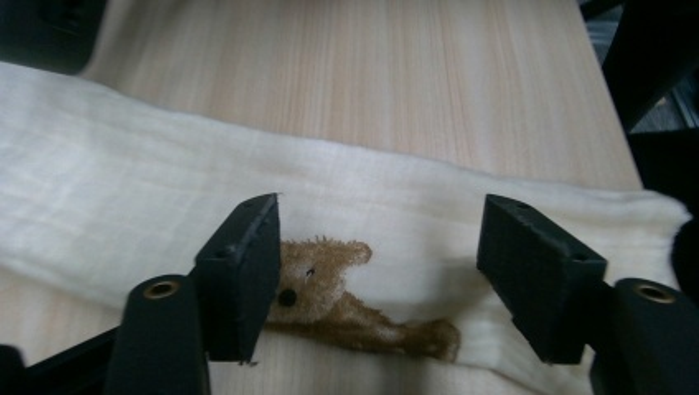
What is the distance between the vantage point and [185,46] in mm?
172

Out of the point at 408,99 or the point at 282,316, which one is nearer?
the point at 282,316

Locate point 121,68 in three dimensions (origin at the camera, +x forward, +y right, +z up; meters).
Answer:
(0.166, -0.106, 0.060)

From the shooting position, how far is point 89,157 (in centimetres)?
14.6

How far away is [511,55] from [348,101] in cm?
8.9

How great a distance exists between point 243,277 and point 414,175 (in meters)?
0.096

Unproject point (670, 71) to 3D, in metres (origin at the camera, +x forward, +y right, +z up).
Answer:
(0.323, 0.293, 0.114)

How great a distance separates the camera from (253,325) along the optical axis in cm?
7.5

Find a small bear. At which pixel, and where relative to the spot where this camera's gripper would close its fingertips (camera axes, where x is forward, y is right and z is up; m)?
[330,280], offset (0.016, -0.017, -0.024)

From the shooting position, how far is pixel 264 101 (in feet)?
0.528

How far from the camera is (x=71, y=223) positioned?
0.134 m

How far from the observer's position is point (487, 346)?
12.2cm

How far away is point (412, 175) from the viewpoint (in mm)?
149

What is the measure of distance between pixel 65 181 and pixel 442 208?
151 millimetres

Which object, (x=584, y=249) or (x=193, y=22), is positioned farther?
(x=193, y=22)

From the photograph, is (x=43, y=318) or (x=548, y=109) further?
(x=548, y=109)

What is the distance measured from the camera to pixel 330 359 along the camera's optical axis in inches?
4.65

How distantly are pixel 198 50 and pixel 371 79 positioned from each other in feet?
0.279
